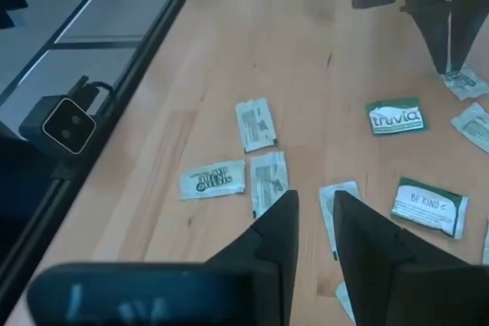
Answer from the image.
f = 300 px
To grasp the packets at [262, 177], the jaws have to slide left.
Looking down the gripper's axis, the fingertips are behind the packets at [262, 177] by 0.148m.
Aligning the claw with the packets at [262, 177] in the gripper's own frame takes 0.034m to the left and 0.050m down.
